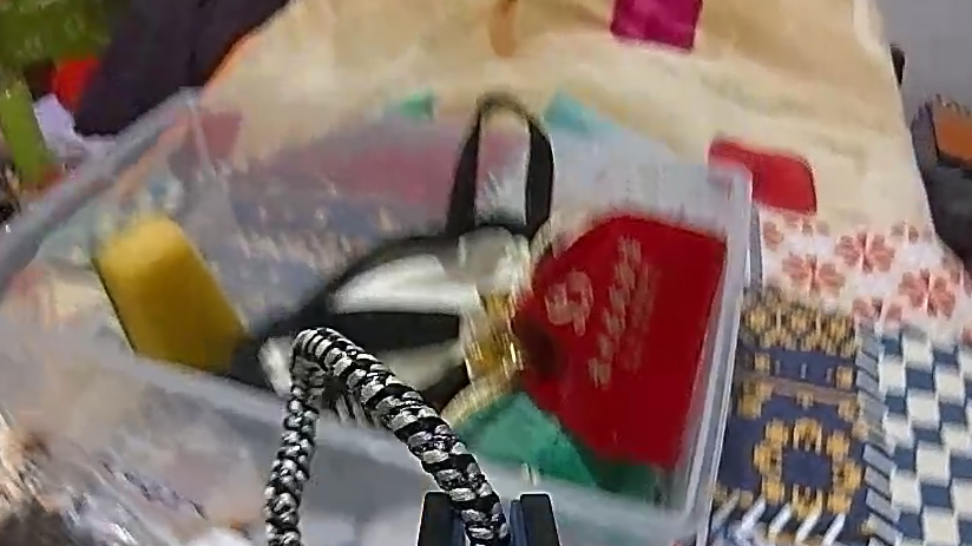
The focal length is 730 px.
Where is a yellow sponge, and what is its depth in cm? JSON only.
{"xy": [172, 308], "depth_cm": 24.7}
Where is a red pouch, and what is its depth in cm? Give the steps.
Position in the image: (611, 323)
Edges: (584, 445), (635, 215)
Size in the image = sqrt((635 - 584)^2 + (445 - 215)^2) = 236 px
True size: about 7.2 cm
Depth = focal length * true size / size in the image = 730 * 7.2 / 236 = 22.3 cm
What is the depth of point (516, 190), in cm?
28.7
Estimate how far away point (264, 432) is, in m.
0.175
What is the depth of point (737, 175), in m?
0.252
